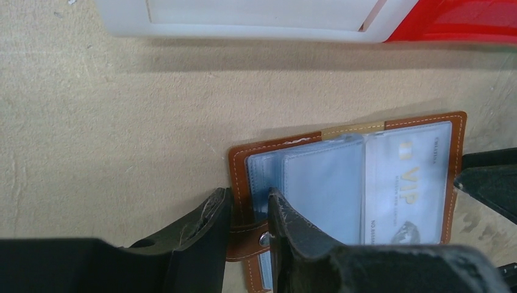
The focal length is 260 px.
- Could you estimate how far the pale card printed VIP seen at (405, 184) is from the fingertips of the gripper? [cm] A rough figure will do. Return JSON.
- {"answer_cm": 11}
